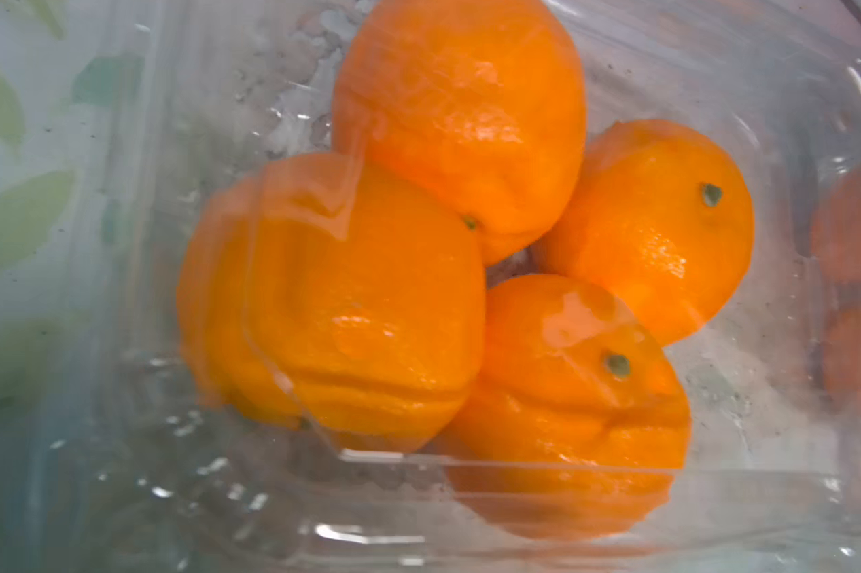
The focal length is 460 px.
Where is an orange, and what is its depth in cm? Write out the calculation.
Pixel: (459, 87)
Opposite edges: (366, 18), (576, 177)
Size in the image = sqrt((576 - 366)^2 + (177 - 18)^2) = 263 px
Physical size: about 7.1 cm
Depth = focal length * physical size / size in the image = 460 * 7.1 / 263 = 12.4 cm
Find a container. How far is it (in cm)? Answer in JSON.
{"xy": [245, 96], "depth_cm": 15.6}
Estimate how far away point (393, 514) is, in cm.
15.4
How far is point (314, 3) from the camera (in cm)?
16.7
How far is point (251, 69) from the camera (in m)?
0.16
